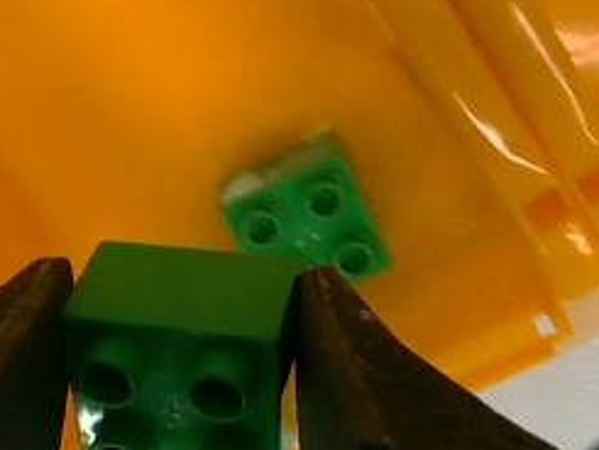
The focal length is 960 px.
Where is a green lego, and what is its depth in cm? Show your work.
Pixel: (169, 328)
Edges: (71, 364), (285, 379)
Size in the image = √((285 − 71)² + (379 − 364)²) = 215 px
Real size ≈ 2.9 cm
Depth = focal length × real size / size in the image = 960 × 2.9 / 215 = 12.9 cm
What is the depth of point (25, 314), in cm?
11.8
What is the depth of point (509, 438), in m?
0.081
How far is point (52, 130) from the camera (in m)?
0.236
